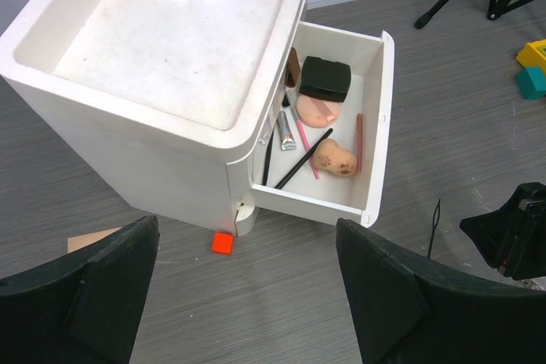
I need to move sideways to line up with the small tube at pixel [288, 144], and the move is five centimetres to the right.
In the gripper's forward direction, the gap from the tips to the black compact at pixel [326, 75] measures thirty-one centimetres.
Laterally, the black compact at pixel [326, 75] lies away from the gripper tips by ten centimetres to the right.
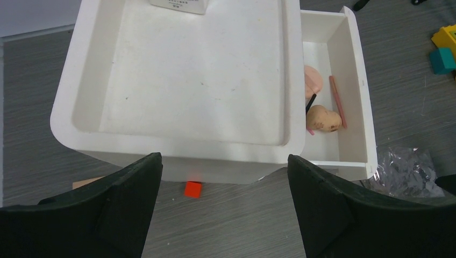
I need to move sideways to line up with the small red cube at pixel [193, 186], and the move is six centimetres to the left.
In the gripper's forward direction, the gap from the tips to the small red cube at pixel [193, 186] measures ten centimetres.
